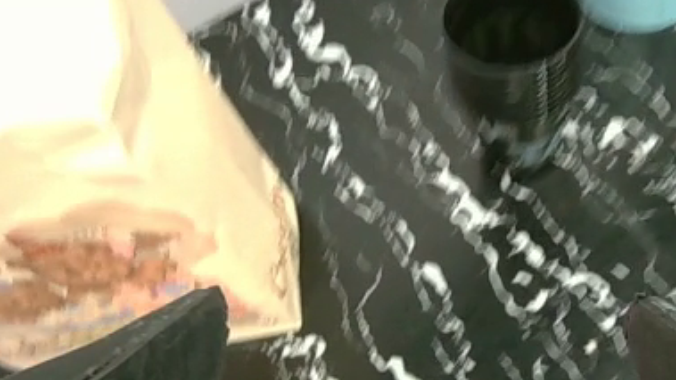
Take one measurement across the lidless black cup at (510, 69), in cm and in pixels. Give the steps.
Physical span ≈ 7.7 cm
Edge pixels: (450, 69), (577, 69)
Span in pixels = 577 - 450 = 127 px
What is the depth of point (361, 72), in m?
0.603
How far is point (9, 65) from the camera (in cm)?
29.6
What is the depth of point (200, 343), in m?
0.132
